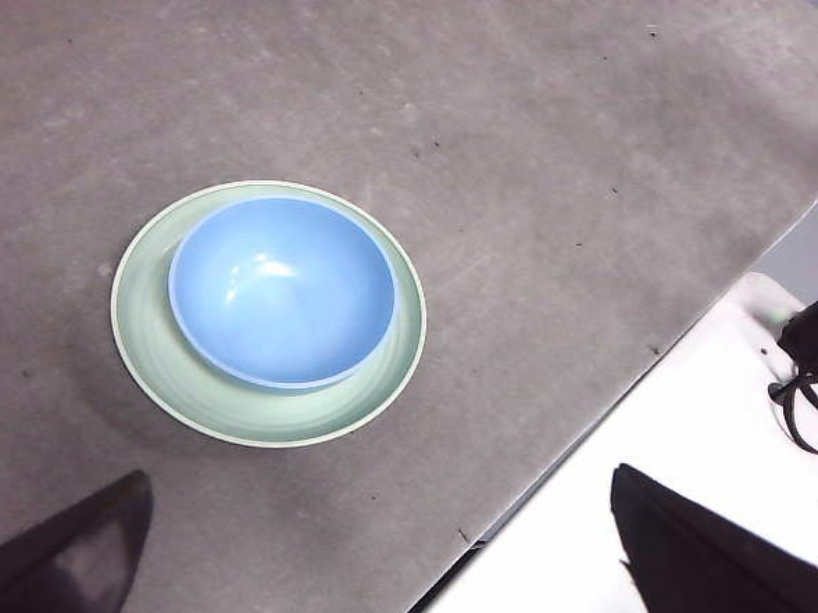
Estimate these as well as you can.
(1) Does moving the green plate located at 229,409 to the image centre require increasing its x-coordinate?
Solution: yes
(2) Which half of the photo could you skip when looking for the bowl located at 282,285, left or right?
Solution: right
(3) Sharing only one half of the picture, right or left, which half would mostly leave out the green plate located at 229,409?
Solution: right
